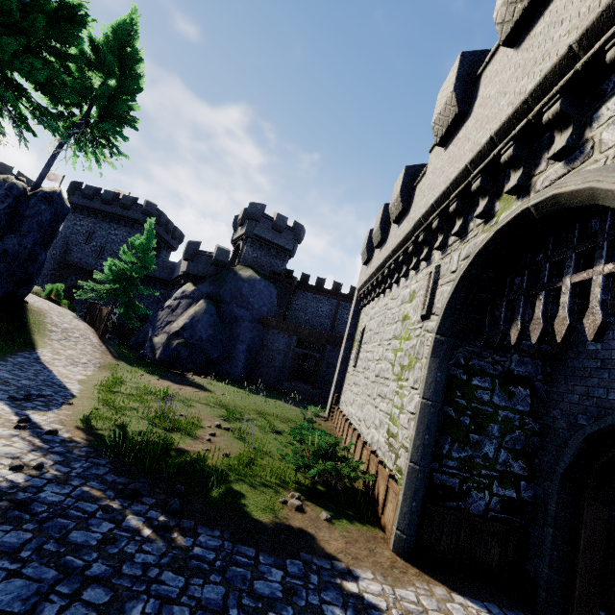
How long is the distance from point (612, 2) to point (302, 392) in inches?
952

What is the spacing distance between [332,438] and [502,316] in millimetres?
5974

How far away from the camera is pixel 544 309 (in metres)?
5.12

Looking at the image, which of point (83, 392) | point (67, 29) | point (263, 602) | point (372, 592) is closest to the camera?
point (263, 602)

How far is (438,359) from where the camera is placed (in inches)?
267

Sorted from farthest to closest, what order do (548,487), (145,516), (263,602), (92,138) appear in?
(92,138) → (548,487) → (145,516) → (263,602)

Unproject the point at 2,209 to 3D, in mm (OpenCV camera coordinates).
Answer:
(-14487, -4677, 14602)

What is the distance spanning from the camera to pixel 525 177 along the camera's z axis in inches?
212

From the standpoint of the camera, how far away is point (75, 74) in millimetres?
17000

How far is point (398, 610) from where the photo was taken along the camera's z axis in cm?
471

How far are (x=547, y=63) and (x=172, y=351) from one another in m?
24.1

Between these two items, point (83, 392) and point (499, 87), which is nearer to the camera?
point (499, 87)

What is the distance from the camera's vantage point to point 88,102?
18141mm

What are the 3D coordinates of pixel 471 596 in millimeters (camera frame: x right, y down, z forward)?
(2951, 5202, 5539)

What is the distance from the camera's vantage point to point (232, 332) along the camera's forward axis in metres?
26.0

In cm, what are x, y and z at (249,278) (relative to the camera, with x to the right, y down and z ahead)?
(-552, -278, 2919)

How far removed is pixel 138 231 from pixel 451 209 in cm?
4198

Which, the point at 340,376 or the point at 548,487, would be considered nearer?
the point at 548,487

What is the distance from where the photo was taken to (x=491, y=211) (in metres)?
6.36

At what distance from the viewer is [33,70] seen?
39.6 feet

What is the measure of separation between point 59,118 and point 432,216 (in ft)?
55.2

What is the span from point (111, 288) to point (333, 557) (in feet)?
89.8

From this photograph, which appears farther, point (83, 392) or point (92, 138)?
point (92, 138)
